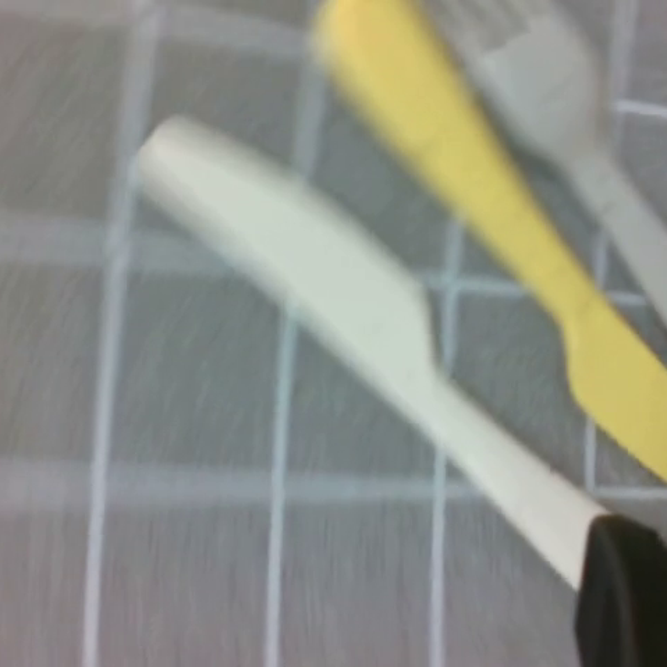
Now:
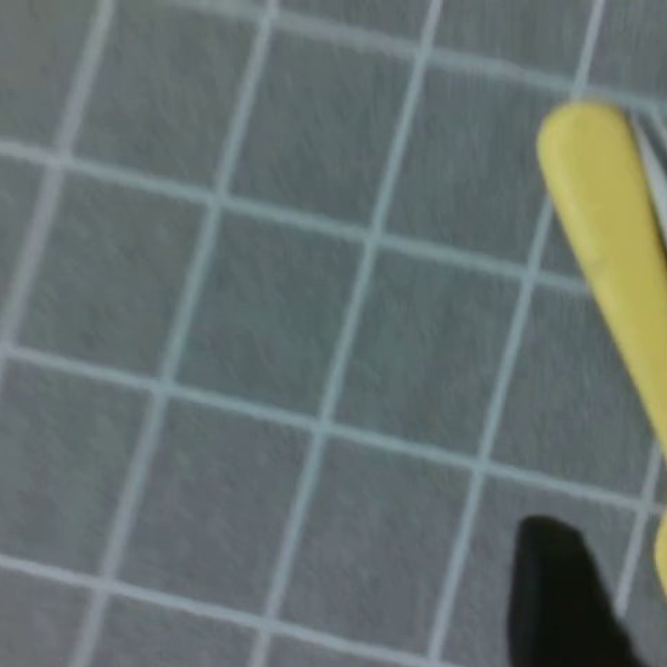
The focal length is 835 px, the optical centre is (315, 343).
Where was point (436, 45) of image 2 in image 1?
out of view
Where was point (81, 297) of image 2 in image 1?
out of view
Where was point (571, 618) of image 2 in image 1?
on the gripper
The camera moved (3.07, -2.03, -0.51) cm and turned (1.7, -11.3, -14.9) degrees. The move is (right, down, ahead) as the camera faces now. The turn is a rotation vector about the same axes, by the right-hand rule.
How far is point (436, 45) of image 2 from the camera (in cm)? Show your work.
In image 1: out of view, so can't triangulate
Depth by eye ≈ 19.8 cm
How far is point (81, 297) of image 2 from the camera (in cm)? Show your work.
In image 1: out of view, so can't triangulate
Depth by eye ≈ 19.6 cm
